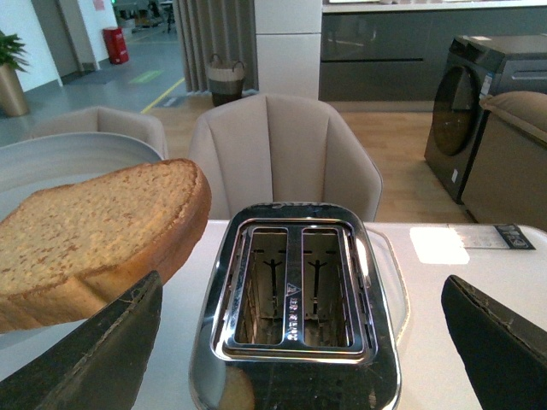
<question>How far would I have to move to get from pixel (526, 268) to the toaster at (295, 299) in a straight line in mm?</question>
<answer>Close to 515 mm.</answer>
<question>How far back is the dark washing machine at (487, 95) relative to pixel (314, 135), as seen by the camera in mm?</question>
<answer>The gap is 850 mm.</answer>
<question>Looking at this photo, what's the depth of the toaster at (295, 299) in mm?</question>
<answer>Depth: 283 mm.</answer>
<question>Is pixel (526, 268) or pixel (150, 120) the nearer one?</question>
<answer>I'd say pixel (526, 268).</answer>
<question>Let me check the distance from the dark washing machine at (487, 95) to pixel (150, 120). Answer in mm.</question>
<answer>1689 mm</answer>
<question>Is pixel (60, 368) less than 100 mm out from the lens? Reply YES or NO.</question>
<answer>YES.</answer>
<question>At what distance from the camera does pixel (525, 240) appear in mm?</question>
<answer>Estimated at 637 mm.</answer>
